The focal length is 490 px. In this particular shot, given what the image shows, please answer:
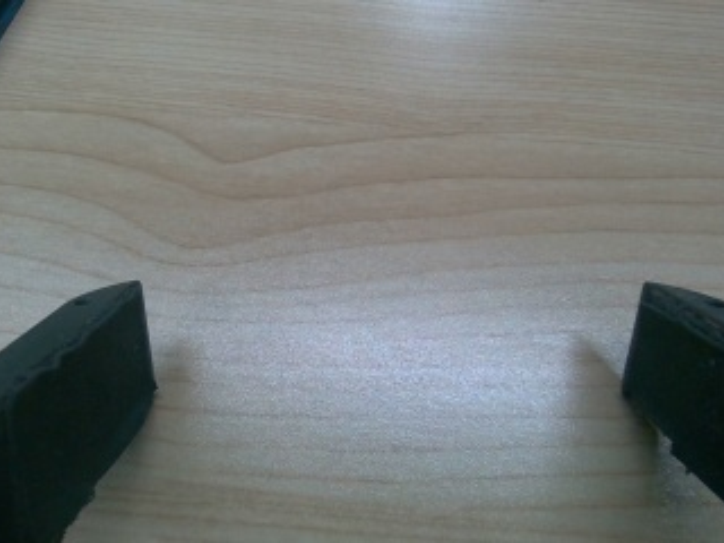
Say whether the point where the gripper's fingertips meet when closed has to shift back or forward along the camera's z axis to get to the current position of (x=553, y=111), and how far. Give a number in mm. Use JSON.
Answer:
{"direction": "forward", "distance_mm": 19}

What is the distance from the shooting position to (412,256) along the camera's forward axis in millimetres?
112

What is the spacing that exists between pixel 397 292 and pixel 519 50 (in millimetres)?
85

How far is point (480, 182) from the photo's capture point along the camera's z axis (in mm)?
122

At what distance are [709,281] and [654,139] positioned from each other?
4.0 cm

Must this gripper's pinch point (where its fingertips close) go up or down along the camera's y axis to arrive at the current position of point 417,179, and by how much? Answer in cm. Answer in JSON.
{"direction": "up", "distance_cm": 2.9}

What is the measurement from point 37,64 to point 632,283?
166 millimetres

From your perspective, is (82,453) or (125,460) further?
(125,460)

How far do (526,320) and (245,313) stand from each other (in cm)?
6.0

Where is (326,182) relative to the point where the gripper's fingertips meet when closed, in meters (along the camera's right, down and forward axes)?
(-0.013, -0.028, 0.008)

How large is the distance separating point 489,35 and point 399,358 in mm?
102

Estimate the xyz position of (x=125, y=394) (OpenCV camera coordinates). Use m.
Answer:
(-0.036, 0.019, 0.073)

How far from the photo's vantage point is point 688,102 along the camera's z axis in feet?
0.441

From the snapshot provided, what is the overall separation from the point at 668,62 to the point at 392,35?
0.078m

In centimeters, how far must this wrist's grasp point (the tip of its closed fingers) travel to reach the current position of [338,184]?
3.1

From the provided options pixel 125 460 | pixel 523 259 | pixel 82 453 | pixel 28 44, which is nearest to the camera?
pixel 82 453

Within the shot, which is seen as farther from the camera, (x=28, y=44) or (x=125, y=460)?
(x=28, y=44)

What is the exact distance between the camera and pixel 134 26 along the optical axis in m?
0.143

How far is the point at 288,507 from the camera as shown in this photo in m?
0.089

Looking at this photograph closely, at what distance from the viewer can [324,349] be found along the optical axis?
0.334 ft

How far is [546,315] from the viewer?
10.7 centimetres

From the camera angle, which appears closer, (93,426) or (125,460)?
(93,426)

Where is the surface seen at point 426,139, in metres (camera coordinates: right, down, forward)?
(0.016, -0.034, 0.127)

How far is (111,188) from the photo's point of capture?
0.384 ft

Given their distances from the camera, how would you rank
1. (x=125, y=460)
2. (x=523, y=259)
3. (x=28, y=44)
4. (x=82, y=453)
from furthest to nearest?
(x=28, y=44) → (x=523, y=259) → (x=125, y=460) → (x=82, y=453)

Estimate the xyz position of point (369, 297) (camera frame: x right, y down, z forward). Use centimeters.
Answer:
(0.2, 0.6, 10.7)

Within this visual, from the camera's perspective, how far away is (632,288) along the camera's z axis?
11.1 centimetres
